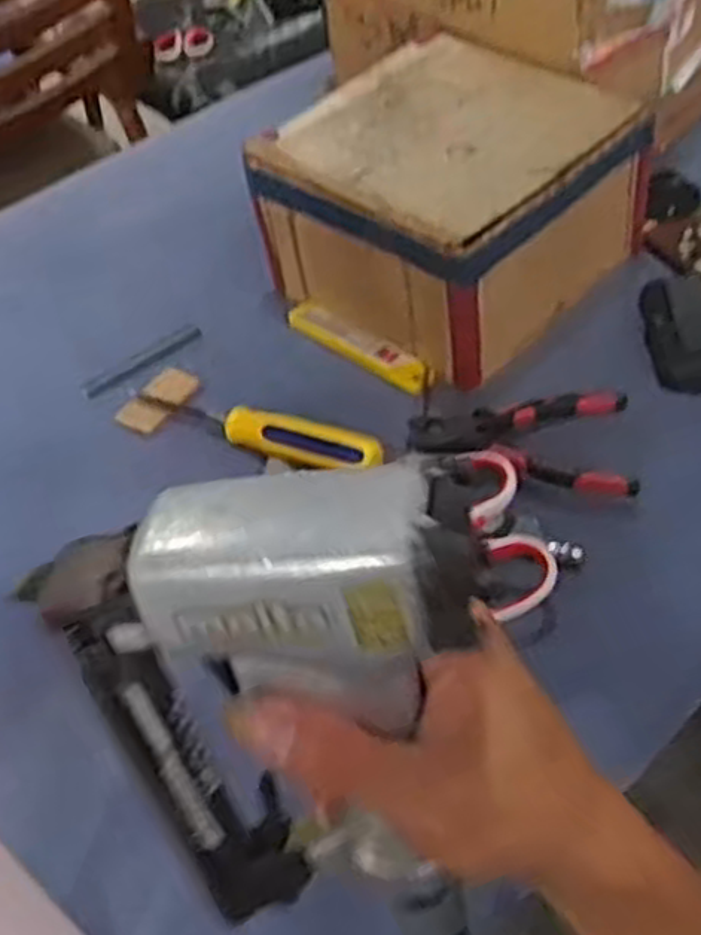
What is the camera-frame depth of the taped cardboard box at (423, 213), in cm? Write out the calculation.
Edges: (242, 159), (651, 159)
Actual size parallel to the image plane ≈ 31.5 cm
Size in pixels = 651 - 242 = 409 px
Focal length ≈ 1030 px
Distance from the camera = focal length * actual size / size in pixels = 1030 * 31.5 / 409 = 79.3 cm
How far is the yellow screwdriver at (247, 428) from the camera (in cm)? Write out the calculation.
Edges: (137, 399), (382, 463)
Actual size parallel to the image plane ≈ 17.7 cm
Size in pixels = sqrt((382 - 137)^2 + (463 - 399)^2) = 253 px
Distance from the camera = focal length * actual size / size in pixels = 1030 * 17.7 / 253 = 72.1 cm
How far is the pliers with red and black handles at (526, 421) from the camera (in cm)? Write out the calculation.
Edges: (418, 452), (621, 475)
Actual size parallel to the image plane ≈ 13.4 cm
Size in pixels = sqrt((621 - 418)^2 + (475 - 452)^2) = 204 px
Distance from the camera = focal length * actual size / size in pixels = 1030 * 13.4 / 204 = 67.7 cm
